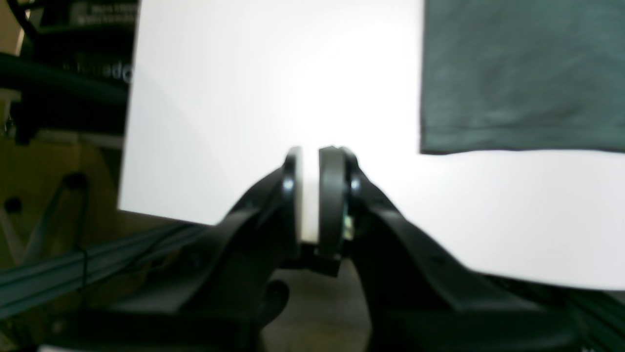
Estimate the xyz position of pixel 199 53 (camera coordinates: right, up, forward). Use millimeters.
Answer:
(-88, 93, 196)

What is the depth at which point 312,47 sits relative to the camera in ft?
0.580

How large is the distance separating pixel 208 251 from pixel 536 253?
17.4cm

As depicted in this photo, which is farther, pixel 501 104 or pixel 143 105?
pixel 143 105

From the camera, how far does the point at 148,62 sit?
8.09 inches

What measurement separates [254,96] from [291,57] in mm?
37

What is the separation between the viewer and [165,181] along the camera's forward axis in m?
0.202

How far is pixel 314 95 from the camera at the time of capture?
0.579ft

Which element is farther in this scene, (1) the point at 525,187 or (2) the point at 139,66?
(2) the point at 139,66

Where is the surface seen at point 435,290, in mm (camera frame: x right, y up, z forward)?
(24, -23, 55)

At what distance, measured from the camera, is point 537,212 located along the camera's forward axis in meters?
0.148

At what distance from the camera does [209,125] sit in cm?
19.4

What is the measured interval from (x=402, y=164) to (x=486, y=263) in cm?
7.5

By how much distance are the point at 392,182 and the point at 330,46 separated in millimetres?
98

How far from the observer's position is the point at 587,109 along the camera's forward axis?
0.464ft

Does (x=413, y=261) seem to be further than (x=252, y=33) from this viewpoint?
No

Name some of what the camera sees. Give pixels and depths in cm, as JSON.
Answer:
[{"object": "T-shirt", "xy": [522, 73], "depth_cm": 14.9}]

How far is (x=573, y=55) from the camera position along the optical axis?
14.3 centimetres
